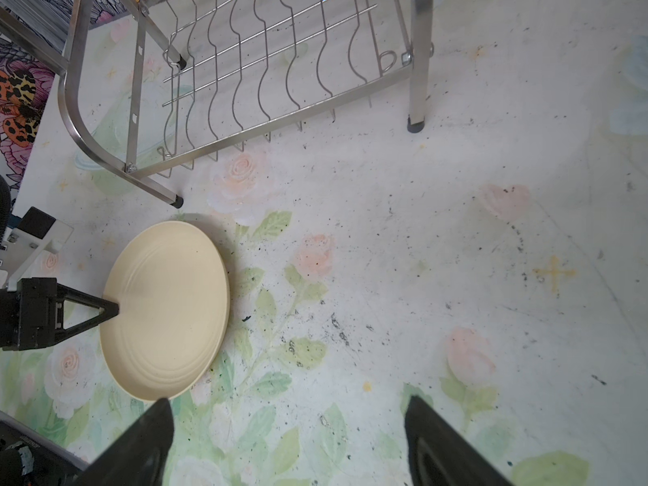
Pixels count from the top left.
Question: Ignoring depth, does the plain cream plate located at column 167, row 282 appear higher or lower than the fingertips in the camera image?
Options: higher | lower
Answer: higher

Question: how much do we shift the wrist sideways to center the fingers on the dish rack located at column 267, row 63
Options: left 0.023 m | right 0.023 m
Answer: left 0.023 m

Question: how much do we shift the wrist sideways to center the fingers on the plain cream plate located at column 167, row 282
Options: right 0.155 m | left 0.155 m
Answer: left 0.155 m

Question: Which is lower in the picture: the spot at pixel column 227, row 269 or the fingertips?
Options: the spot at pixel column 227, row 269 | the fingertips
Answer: the fingertips

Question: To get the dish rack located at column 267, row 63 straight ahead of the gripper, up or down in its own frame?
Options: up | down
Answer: up

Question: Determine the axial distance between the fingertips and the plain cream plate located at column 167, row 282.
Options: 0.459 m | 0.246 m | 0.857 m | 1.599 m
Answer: 0.246 m

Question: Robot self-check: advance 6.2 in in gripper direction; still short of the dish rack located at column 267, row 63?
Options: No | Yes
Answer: Yes

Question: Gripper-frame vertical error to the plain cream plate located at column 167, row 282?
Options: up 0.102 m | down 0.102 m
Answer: down 0.102 m

